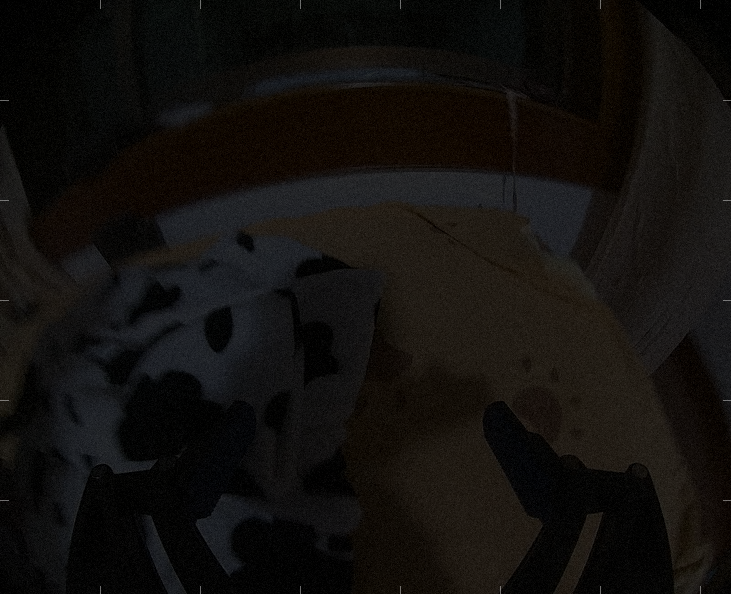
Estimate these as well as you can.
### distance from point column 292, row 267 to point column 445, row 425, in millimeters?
Approx. 180 mm

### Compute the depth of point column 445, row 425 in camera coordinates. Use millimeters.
Approx. 162 mm

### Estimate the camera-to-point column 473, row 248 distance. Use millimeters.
Approx. 272 mm

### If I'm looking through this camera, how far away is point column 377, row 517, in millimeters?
Approx. 128 mm

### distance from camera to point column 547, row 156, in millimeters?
Approx. 287 mm

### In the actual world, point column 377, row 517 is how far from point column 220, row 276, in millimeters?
Approx. 245 mm

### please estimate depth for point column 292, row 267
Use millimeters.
Approx. 242 mm

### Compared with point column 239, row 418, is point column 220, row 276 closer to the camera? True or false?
False

